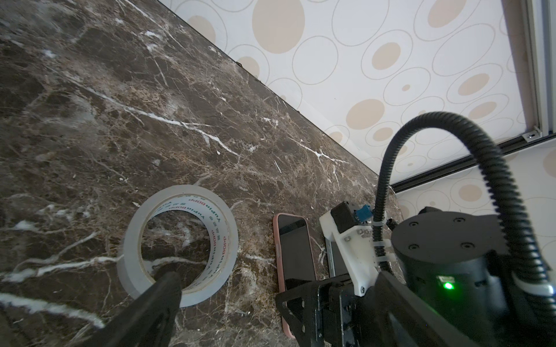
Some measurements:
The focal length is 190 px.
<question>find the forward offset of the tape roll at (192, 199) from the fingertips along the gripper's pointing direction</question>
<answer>That'd be 10.1 centimetres.</answer>
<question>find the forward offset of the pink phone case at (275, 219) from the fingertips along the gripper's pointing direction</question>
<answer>That'd be 17.9 centimetres.</answer>
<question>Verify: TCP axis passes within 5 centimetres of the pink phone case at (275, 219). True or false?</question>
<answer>False.</answer>
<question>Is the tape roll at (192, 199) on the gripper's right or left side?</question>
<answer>The tape roll at (192, 199)? left.</answer>
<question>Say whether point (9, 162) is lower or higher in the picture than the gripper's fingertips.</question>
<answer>In the picture, point (9, 162) appears higher than the gripper's fingertips.</answer>
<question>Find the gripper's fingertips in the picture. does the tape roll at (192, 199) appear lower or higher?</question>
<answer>The tape roll at (192, 199) is higher in the picture.</answer>
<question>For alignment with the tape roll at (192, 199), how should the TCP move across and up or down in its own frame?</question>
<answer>Shift 8.4 centimetres left and 2.2 centimetres down.</answer>
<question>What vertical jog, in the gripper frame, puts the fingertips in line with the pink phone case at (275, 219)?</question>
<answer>Shift 11.1 centimetres down.</answer>
